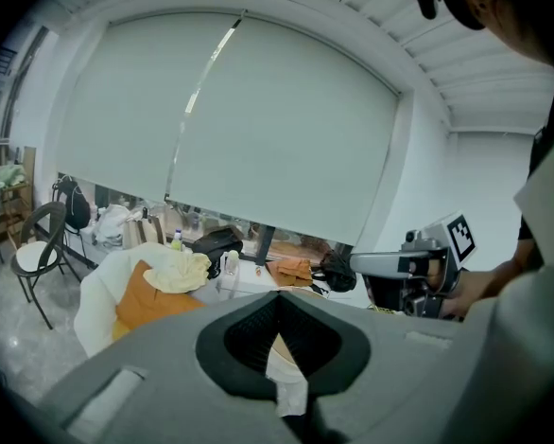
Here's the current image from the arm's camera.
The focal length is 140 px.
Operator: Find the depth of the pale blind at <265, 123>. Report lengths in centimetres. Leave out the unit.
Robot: 91.1
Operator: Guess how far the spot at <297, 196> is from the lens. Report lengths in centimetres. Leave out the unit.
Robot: 110.3
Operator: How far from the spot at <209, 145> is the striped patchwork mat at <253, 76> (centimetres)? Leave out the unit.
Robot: no striped patchwork mat visible
